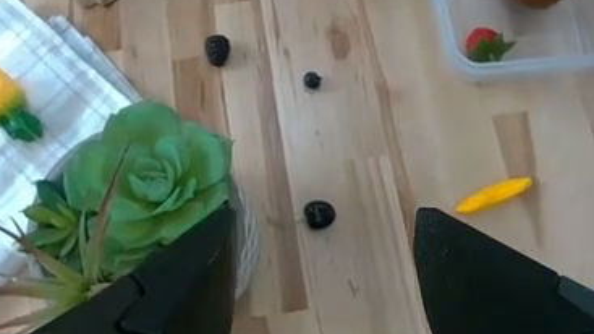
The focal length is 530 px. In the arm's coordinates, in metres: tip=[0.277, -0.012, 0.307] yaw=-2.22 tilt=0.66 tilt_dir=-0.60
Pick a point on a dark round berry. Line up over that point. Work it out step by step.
Dark round berry: pixel (319, 211)
Going straight down, the gripper lands at: (319, 294)
Gap right in the picture ~ 0.001 m
Gap up in the picture ~ 0.063 m
Picture right, in the arm's axes = (cos(yaw), sin(yaw)) = (cos(-2.22), sin(-2.22)) = (-0.605, -0.797)
Picture up, in the arm's axes = (-sin(yaw), cos(yaw)) = (0.797, -0.605)
Move = gap right * picture right + gap up * picture up = 0.001 * (-0.605, -0.797) + 0.063 * (0.797, -0.605) = (0.050, -0.039) m
Goal = tip + move = (0.277, -0.012) + (0.050, -0.039) = (0.327, -0.051) m
Length of the move = sqrt(0.050**2 + (-0.039)**2) = 0.063 m
Lined up to begin with (within 0.02 m)? 0.063 >= 0.02, so no
